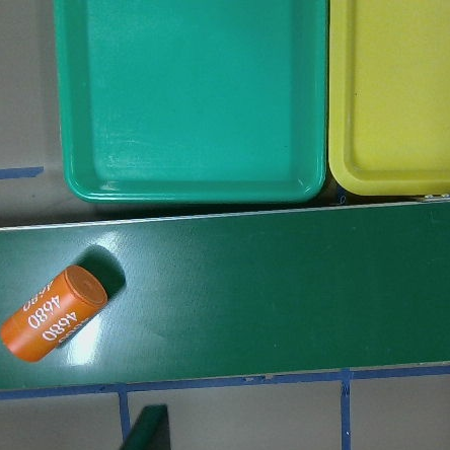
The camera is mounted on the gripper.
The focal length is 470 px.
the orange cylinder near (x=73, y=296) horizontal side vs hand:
left
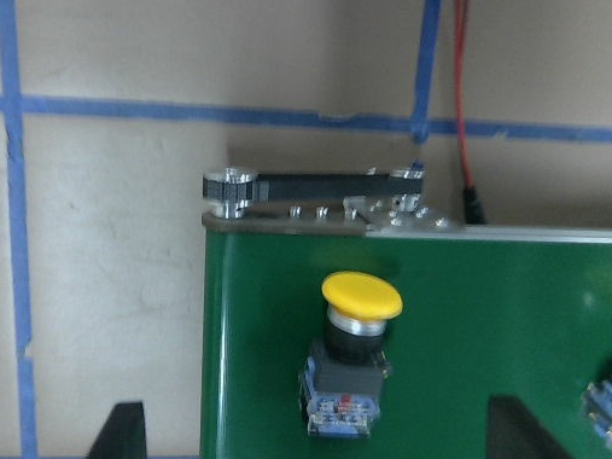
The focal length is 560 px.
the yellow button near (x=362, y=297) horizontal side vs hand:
right
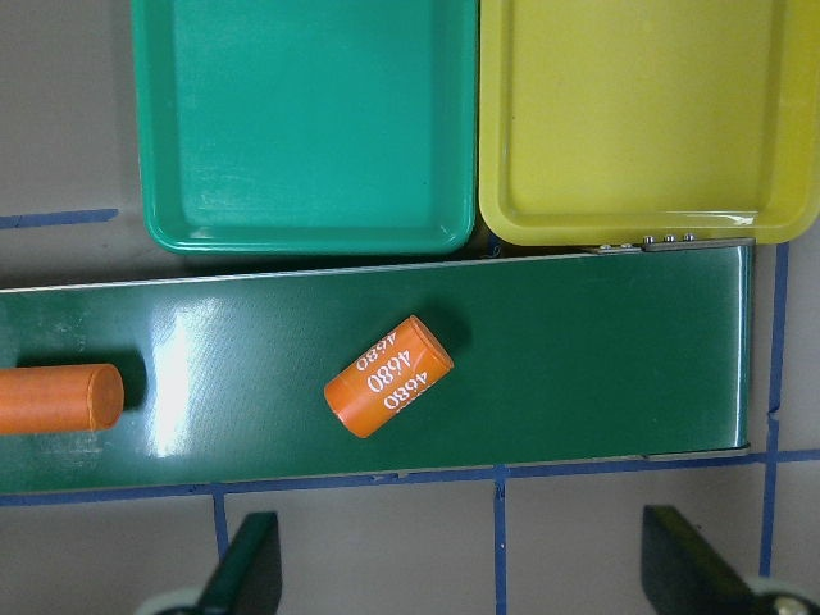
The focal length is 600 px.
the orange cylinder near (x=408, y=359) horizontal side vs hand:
left
